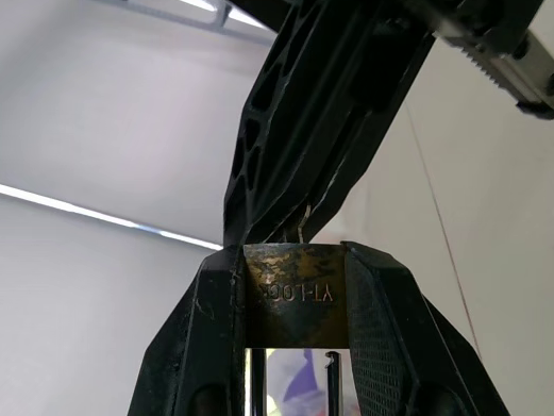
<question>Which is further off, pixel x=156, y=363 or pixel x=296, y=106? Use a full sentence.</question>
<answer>Of the pair pixel x=156, y=363 and pixel x=296, y=106, the one farther out is pixel x=296, y=106.</answer>
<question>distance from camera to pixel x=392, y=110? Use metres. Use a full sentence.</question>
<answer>Pixel x=392, y=110 appears at a camera distance of 0.107m.</answer>
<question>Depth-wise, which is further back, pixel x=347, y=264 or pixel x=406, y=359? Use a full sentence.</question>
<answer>Depth comparison of pixel x=347, y=264 and pixel x=406, y=359: the farther is pixel x=347, y=264.</answer>
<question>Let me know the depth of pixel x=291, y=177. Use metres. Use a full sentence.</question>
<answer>Relative to the camera, pixel x=291, y=177 sits at a depth of 0.102m.</answer>
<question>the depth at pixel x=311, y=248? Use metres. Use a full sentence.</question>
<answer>From the viewpoint of this photo, pixel x=311, y=248 is 0.097m away.</answer>
